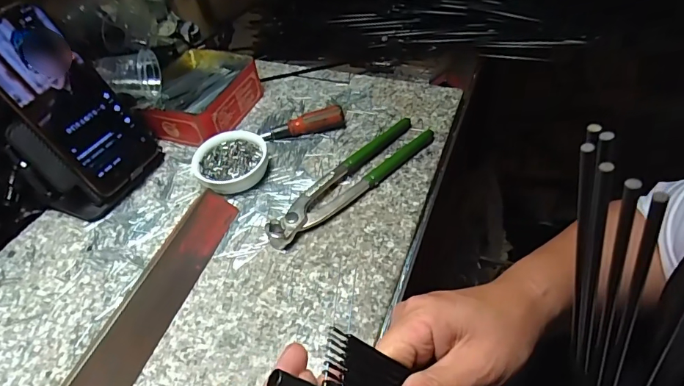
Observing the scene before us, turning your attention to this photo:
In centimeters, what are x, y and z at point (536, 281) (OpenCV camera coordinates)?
(12.9, 5.8, 27.9)

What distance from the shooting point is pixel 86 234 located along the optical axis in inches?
15.85

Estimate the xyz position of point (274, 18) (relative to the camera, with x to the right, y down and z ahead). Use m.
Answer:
(-0.099, -0.257, 0.618)

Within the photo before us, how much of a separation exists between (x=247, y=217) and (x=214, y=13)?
0.47m

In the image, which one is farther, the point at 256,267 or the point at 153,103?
the point at 153,103

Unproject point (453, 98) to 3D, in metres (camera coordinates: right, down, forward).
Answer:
(0.132, -0.110, 0.492)

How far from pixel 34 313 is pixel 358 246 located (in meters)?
0.27

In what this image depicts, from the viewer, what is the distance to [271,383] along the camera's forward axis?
18.9 cm

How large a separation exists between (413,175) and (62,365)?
12.80 inches

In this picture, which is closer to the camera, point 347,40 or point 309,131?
point 309,131

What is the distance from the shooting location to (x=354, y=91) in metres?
0.52

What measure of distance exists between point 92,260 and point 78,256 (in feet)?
0.06

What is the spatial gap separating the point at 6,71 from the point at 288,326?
12.16 inches

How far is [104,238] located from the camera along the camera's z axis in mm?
396

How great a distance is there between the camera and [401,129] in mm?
451

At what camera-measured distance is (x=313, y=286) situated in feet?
1.11

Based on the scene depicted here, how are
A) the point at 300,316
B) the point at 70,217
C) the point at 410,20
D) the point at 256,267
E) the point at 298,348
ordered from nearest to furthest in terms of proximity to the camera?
the point at 298,348, the point at 300,316, the point at 256,267, the point at 70,217, the point at 410,20

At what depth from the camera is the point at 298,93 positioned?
0.53 meters

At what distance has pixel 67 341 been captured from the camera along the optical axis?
32.8 centimetres

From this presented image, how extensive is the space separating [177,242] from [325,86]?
27.8 cm

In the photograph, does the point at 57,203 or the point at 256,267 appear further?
the point at 57,203

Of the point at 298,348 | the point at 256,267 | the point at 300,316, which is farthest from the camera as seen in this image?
the point at 256,267

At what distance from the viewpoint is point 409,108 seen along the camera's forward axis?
48.6 cm
